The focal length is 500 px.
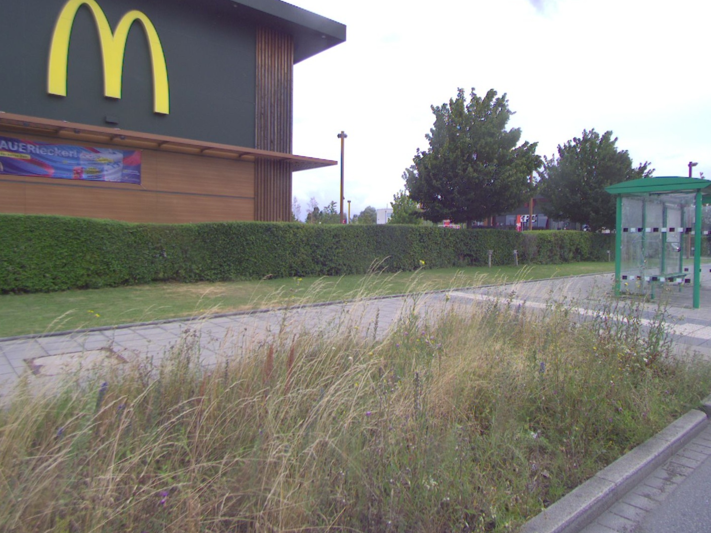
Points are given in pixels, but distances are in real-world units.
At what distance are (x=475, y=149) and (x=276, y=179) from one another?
756cm

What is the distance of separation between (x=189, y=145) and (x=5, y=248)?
8.64 m

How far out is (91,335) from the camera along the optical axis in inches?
241

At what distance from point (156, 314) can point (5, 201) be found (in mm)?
9677

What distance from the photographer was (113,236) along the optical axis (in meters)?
10.1

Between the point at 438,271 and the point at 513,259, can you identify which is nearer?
the point at 438,271

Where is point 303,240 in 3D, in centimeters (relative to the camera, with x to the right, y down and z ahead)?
(-135, -66, 1295)

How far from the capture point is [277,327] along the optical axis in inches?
266

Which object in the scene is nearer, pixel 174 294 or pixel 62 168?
pixel 174 294

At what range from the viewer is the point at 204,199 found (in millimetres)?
17519

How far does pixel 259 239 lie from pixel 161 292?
307 centimetres

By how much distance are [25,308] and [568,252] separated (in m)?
21.1

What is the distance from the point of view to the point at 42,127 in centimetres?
1433

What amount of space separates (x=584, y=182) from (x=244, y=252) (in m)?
18.3

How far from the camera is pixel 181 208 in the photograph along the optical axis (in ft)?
55.9

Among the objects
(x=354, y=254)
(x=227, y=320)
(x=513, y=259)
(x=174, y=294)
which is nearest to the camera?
(x=227, y=320)

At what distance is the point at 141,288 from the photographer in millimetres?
9996

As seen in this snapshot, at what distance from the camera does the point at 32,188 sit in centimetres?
1428

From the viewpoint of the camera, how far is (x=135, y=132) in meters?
15.0

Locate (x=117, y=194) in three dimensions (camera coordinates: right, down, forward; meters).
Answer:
(-7.47, -2.20, 15.72)

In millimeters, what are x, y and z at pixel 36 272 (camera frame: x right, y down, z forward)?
(-5881, 98, 9295)

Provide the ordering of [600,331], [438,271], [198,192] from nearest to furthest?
[600,331] → [438,271] → [198,192]

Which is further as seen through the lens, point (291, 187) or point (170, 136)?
point (291, 187)
